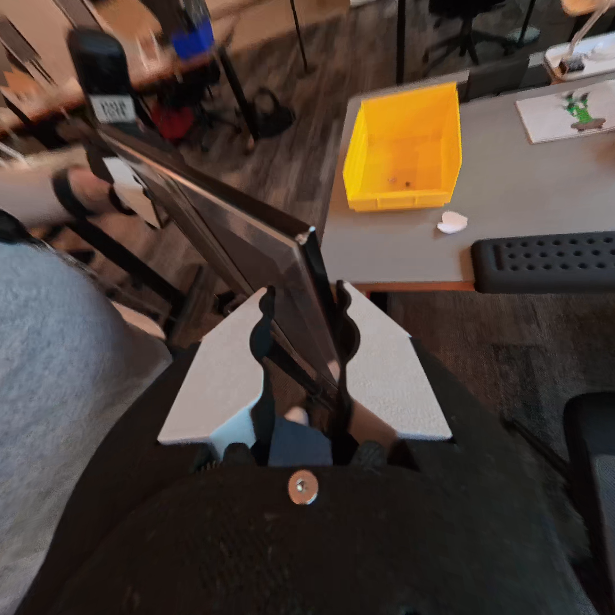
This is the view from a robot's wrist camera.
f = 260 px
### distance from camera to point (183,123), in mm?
Somewhere near 2806 millimetres.

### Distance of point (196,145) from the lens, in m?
Estimated at 2.749 metres.

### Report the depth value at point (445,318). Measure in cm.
Approximately 114.2 centimetres.

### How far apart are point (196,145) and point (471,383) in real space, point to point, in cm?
My estimate is 322.9 centimetres.

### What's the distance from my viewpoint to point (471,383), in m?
I'd estimate 0.993 metres.

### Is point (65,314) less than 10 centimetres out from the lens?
no

